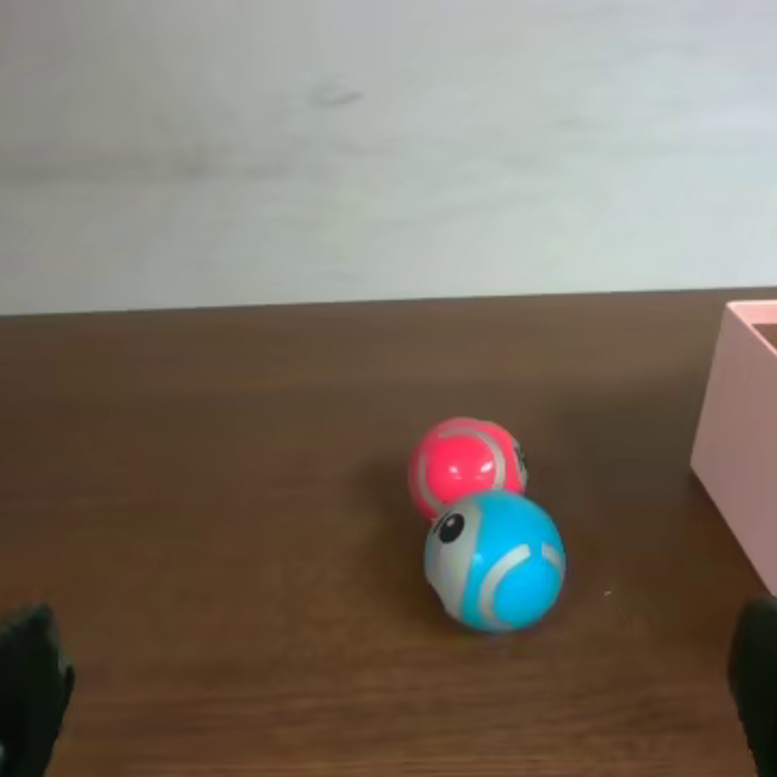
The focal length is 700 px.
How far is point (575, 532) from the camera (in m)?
0.359
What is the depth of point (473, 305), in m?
0.613
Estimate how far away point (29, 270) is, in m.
0.608
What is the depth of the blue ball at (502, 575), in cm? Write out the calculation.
Actual size ≈ 5.6 cm
Endpoints: (465, 499), (527, 625)
Size in the image = √((527 − 465)² + (625 − 499)²) = 140 px
Depth = focal length × actual size / size in the image = 700 × 5.6 / 140 = 28.0 cm
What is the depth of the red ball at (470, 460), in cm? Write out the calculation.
Actual size ≈ 5.4 cm
Endpoints: (411, 478), (518, 446)
Size in the image = √((518 − 411)² + (478 − 446)²) = 112 px
Depth = focal length × actual size / size in the image = 700 × 5.4 / 112 = 33.8 cm
